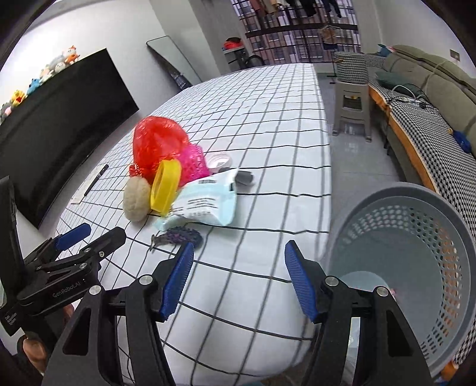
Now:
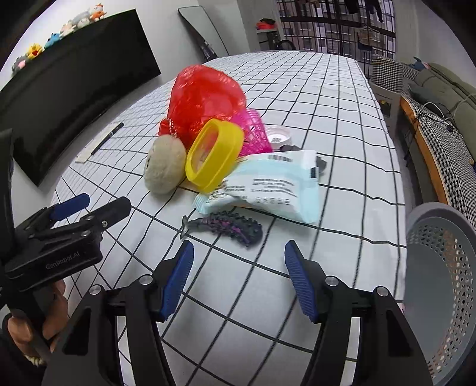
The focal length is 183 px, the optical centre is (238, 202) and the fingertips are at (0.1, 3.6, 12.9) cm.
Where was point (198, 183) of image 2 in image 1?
[157, 209]
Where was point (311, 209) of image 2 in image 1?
[227, 215]
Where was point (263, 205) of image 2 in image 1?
[196, 218]
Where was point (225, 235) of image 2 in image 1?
[178, 244]
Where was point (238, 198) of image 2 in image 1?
[180, 216]
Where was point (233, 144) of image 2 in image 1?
[173, 177]
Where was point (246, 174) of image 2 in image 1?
[184, 198]
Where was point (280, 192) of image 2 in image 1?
[204, 207]
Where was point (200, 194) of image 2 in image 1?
[161, 217]
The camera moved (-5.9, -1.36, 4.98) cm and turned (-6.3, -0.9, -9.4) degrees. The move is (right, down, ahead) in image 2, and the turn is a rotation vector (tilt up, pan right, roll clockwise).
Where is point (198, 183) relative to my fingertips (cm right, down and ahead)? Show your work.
In image 1: (157, 209)
Lens distortion: too large to triangulate
Depth by eye: about 15.5 cm
Right of the camera = (x - centre x) * depth / focal length = (198 - 238) * 15.5 / 183 = -3.4 cm
Down from the camera = (y - centre y) * depth / focal length = (183 - 202) * 15.5 / 183 = -1.6 cm
Offset = (right, down, depth) - fingertips = (-3.4, -1.6, 15.5) - (0.1, 3.6, 12.9) = (-3.5, -5.2, 2.6) cm
Would closing now pinch that exact spot? no
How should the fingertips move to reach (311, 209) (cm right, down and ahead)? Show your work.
In image 1: (227, 215)
Lens distortion: small
Corrected for the turn = (227, 215) rotated by (6.3, 0.9, 9.4) degrees = (230, 193)
Disparity in x = 230 - 311 = -81 px
Pixels from centre = 230 - 238 = -8 px
Depth = (focal length * move right - pixels from centre * move ahead) / disparity = (183 * (-5.9) - (-8) * 4.98) / (-81) = (-1079.7 - (-39.84)) / (-81) = -1039.86 / (-81) = 12.8 cm
Right of the camera: about 5.3 cm
Down from the camera: about 0.5 cm
Offset = (right, down, depth) - fingertips = (5.3, 0.5, 12.8) - (0.1, 3.6, 12.9) = (5.2, -3.1, -0.1) cm
Would closing now pinch that exact spot? no
